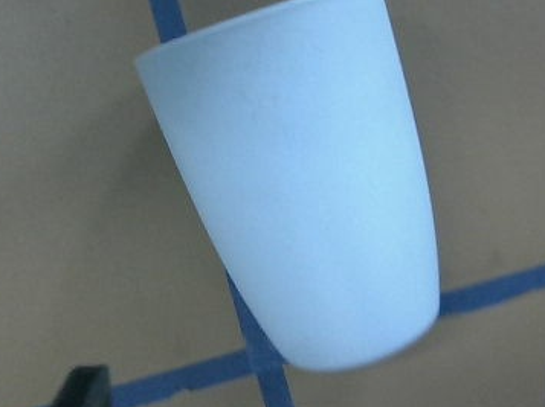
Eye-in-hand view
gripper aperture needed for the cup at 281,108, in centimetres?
about 7.0 cm
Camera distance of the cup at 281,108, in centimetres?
about 19.3 cm
